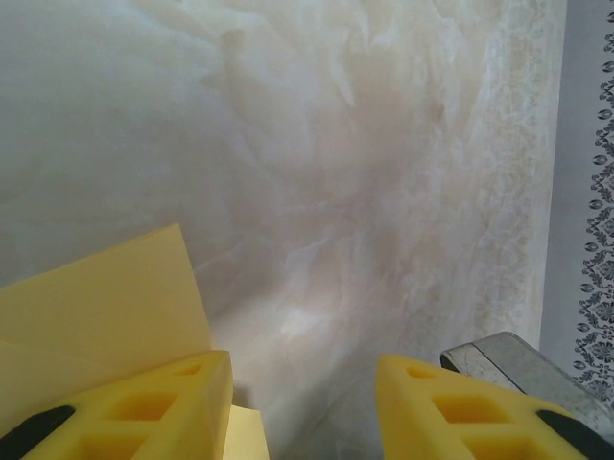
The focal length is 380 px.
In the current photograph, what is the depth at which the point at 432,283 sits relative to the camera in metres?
0.21

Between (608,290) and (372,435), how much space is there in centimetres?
50.8

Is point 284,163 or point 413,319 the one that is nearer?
point 284,163

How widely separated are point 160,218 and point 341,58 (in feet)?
0.28

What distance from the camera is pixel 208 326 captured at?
97mm

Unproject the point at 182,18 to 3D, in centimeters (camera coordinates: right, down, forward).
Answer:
(-2.7, -4.8, 8.4)

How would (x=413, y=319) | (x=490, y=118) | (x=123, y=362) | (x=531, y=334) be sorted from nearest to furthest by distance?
(x=123, y=362) → (x=413, y=319) → (x=490, y=118) → (x=531, y=334)

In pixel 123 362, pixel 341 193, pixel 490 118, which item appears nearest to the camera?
pixel 123 362

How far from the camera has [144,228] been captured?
8.2cm

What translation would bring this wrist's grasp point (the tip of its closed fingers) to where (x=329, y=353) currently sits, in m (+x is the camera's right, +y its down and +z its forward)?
(0.010, 0.010, 0.045)

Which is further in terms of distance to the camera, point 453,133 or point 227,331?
point 453,133

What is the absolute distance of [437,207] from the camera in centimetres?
20.4

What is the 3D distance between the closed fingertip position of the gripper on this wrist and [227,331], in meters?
0.02

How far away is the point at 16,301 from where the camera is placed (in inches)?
2.54

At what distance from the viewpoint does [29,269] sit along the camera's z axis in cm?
6.7

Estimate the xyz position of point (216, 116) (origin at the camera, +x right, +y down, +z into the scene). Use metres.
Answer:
(-0.021, -0.029, 0.093)

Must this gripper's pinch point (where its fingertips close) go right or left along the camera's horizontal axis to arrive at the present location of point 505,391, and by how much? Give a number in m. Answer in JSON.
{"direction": "right", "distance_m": 0.038}

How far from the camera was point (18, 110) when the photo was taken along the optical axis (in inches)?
2.50

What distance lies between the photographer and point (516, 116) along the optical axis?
316mm

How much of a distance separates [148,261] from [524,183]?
1.244 feet

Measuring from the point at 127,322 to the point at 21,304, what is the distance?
1.9cm

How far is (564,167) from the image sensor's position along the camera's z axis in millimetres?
511

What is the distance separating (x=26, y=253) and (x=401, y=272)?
148 millimetres

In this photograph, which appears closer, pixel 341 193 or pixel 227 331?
pixel 227 331

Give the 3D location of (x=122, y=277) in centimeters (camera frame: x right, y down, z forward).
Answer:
(-3.7, 0.9, 7.8)

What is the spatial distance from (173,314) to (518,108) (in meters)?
0.34

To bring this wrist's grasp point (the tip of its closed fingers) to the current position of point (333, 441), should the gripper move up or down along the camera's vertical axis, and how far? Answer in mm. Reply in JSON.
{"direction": "down", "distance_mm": 47}
